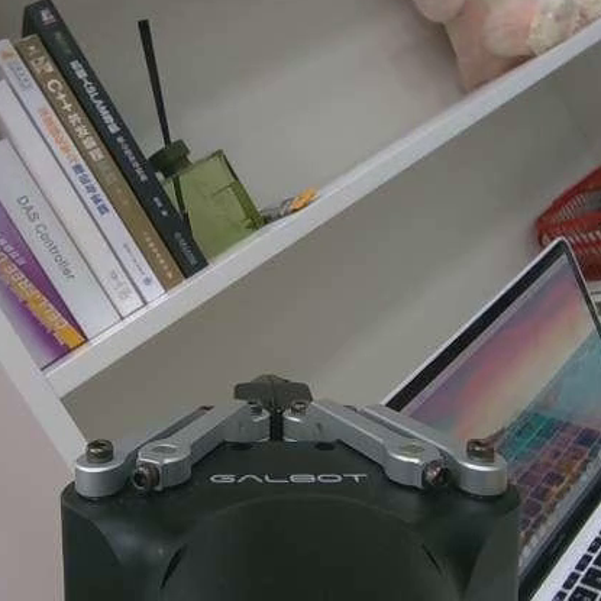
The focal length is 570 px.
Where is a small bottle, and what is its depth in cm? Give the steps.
Position in the image: (225, 216)
Endpoints: (184, 205), (235, 174)
Span in the image = √((235 − 184)² + (205 − 174)²) = 60 px
Actual span ≈ 6.0 cm
Depth = focal length × actual span / span in the image = 570 × 6.0 / 60 = 57.0 cm
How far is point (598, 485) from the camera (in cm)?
47.8
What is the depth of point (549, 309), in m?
0.463
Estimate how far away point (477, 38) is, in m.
0.775
